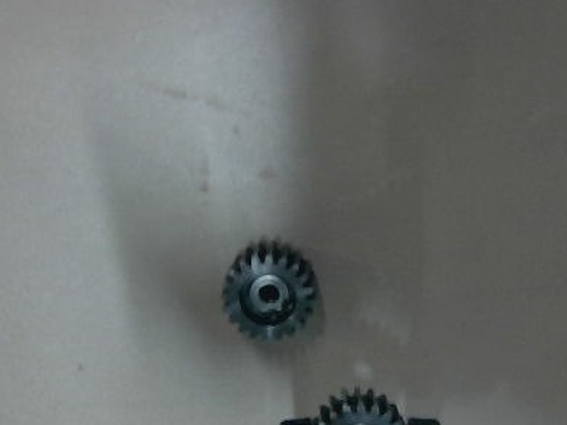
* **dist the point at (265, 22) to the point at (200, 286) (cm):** 6
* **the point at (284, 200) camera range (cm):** 16
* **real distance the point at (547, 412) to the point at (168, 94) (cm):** 12
